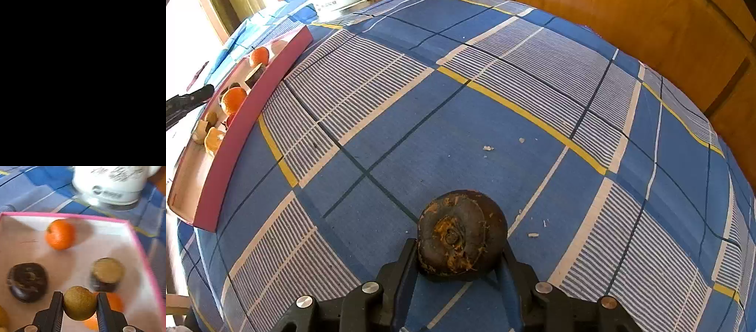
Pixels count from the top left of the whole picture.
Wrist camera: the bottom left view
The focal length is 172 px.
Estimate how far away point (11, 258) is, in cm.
19.9
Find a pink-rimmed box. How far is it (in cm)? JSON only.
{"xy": [147, 263], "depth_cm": 19.9}
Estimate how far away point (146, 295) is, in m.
0.19
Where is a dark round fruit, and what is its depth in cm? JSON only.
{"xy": [27, 282], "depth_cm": 15.8}
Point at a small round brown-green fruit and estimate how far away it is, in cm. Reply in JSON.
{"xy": [80, 303], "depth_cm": 10.1}
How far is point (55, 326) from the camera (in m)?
0.08
